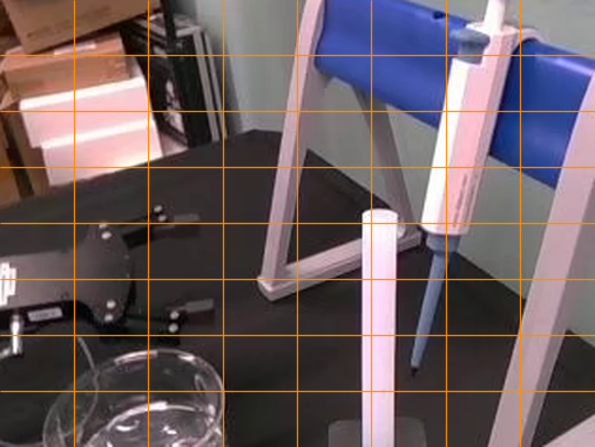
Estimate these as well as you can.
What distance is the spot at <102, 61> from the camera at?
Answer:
178.0 cm.
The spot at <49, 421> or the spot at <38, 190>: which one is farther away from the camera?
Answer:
The spot at <38, 190>.
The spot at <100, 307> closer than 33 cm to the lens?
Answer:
Nope.
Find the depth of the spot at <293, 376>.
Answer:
57.6 cm.
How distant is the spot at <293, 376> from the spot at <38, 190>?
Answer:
169.8 cm.
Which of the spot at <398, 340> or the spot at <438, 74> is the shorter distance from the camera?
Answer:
The spot at <438, 74>.
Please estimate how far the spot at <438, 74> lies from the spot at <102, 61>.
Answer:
147.1 cm.
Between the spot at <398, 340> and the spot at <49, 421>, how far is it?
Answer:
28.9 cm.
